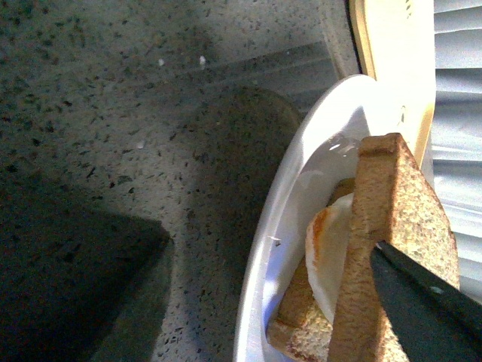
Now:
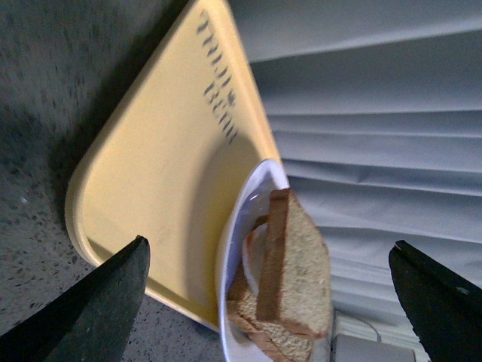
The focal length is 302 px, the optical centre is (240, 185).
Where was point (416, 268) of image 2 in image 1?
on the gripper
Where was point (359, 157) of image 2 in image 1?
out of view
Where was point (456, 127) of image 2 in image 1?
out of view
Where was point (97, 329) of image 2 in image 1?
on the gripper
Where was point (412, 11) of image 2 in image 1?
out of view
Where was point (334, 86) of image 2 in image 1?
out of view
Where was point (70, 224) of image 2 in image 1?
out of view
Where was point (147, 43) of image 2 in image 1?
out of view
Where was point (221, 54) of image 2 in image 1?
out of view
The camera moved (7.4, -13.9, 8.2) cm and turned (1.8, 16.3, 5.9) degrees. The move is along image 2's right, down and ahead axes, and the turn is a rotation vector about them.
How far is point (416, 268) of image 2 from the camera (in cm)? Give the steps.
Match in image 1: it moves with the camera, so can't triangulate
Depth ≈ 8.7 cm
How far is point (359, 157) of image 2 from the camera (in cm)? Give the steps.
Match in image 1: out of view, so can't triangulate
Depth ≈ 39.1 cm
